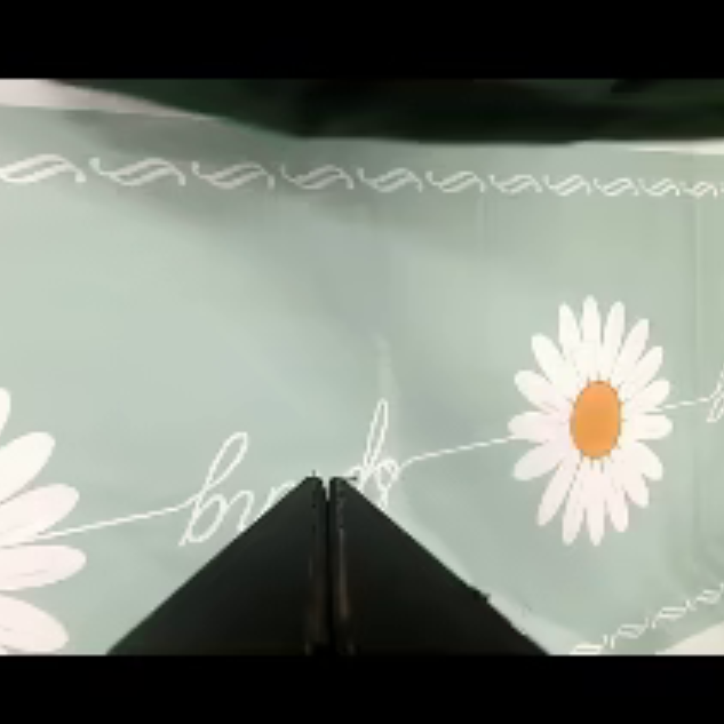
Of point (475,437) and point (650,564), the more remote from the camera is point (650,564).
In camera coordinates, point (375,358) has a depth of 0.332 m.
In camera coordinates, point (698,526) has a depth of 0.459 m.
Point (197,413) appears at a camera distance of 0.288 m.
The camera sees point (307,454) at a depth of 0.314 m.
The depth at point (255,238) is 0.301 m.
